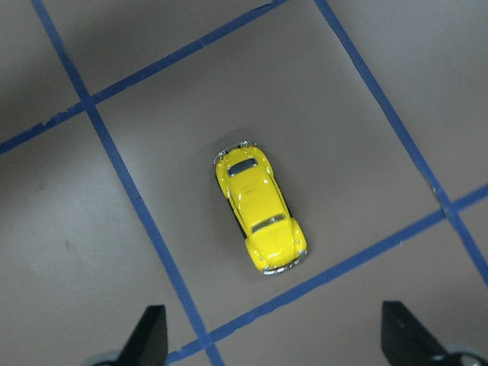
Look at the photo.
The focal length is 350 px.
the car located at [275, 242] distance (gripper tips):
0.128 metres.
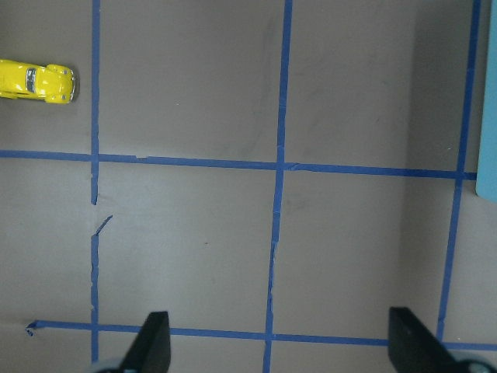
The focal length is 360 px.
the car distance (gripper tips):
0.427 metres.
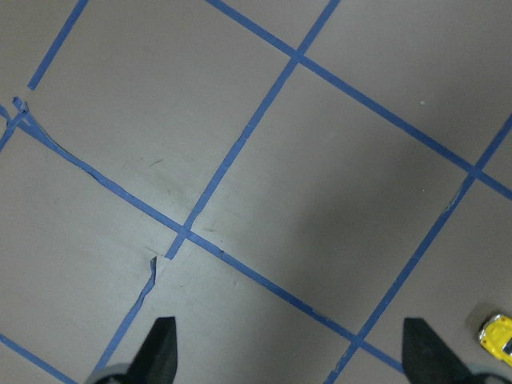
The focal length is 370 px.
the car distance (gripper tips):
0.369 metres.
